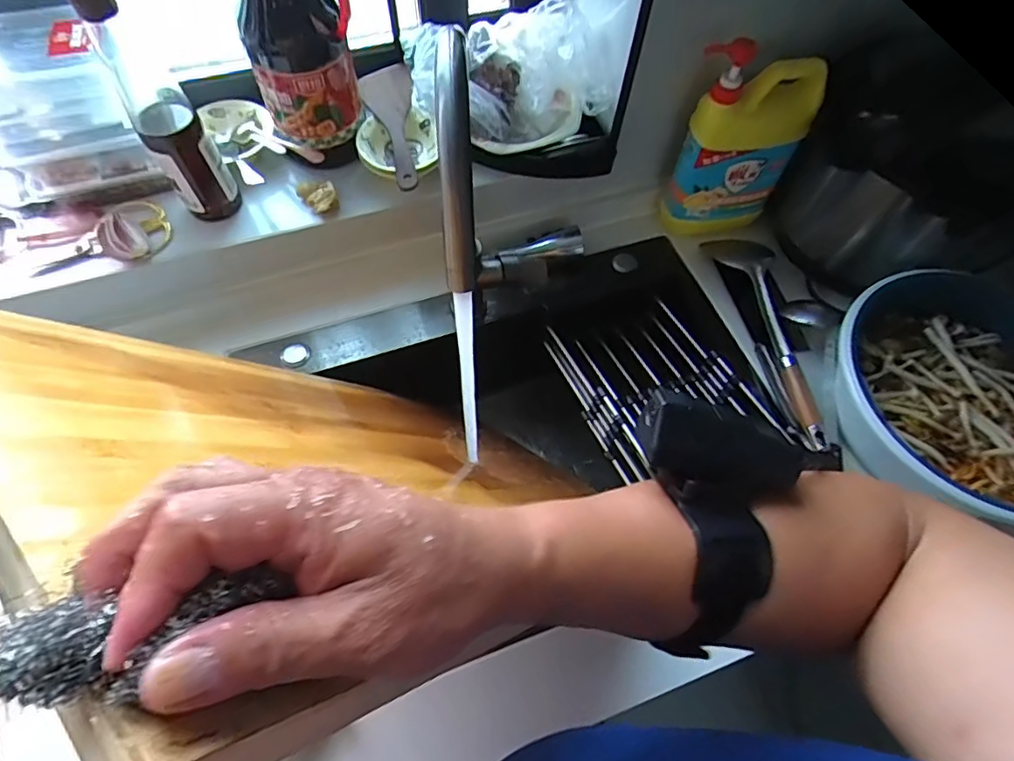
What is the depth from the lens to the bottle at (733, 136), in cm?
68.6
